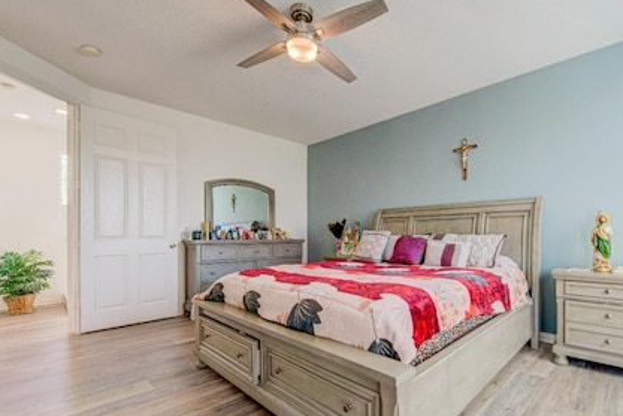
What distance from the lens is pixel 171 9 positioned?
2.51 metres

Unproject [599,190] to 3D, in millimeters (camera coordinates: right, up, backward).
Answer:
(2560, 148, -2504)

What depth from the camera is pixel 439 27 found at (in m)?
2.43

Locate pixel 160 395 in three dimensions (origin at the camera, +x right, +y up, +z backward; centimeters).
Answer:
(-94, -123, -220)

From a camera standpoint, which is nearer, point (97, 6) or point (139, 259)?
point (97, 6)

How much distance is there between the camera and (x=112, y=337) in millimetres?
3523

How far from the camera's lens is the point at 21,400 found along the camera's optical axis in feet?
7.43

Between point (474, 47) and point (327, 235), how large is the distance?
338cm

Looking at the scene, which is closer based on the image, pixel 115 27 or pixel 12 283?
pixel 115 27

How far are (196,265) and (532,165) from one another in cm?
392

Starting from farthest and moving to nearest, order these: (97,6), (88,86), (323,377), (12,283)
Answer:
(12,283)
(88,86)
(97,6)
(323,377)

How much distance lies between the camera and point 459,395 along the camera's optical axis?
158 centimetres

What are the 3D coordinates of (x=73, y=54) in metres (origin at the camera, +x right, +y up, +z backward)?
(-2.00, 1.31, -3.26)

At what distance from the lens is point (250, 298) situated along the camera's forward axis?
2.19 meters

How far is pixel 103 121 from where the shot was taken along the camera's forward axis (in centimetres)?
395

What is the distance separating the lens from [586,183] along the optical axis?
2.59m

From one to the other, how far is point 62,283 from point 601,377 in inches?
264

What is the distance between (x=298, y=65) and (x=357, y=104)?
1.06m

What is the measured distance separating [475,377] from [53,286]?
19.5ft

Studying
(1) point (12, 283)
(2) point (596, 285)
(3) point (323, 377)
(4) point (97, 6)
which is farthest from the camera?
(1) point (12, 283)

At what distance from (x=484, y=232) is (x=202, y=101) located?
3.56m

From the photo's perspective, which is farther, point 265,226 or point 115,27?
point 265,226

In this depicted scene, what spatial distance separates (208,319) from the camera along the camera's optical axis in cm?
251
